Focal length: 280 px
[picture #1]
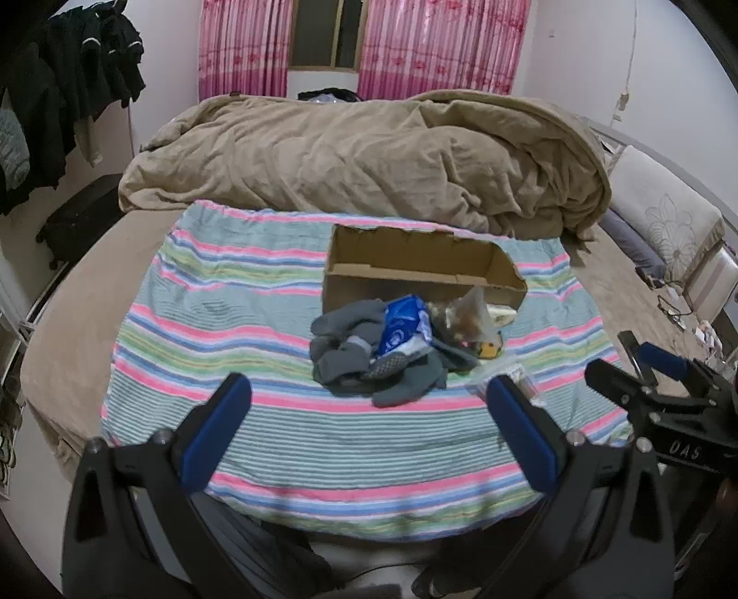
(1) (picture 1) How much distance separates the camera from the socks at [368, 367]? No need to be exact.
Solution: 25 cm
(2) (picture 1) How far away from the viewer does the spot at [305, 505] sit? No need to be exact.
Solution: 20 cm
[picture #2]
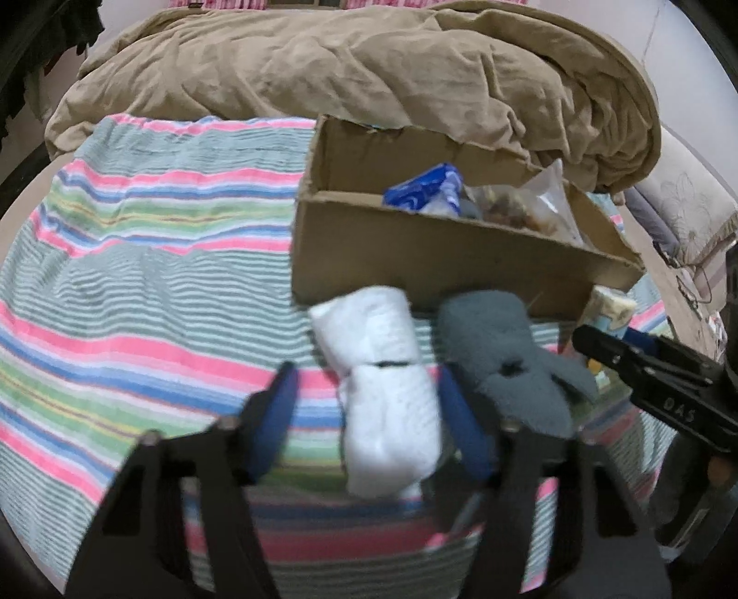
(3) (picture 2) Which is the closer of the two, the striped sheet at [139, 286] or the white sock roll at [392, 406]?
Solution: the white sock roll
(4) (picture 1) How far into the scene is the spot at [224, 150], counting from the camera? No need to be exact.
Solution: 50 cm
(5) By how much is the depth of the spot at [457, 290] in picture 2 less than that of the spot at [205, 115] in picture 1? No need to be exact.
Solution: 43 cm
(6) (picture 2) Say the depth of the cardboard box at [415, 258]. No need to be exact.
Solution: 12 cm
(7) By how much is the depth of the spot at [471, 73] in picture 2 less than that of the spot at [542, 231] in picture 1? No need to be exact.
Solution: 34 cm
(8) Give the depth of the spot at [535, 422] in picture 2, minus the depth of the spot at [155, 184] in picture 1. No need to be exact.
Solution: -43 cm
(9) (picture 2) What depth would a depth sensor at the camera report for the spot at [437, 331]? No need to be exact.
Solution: 15 cm
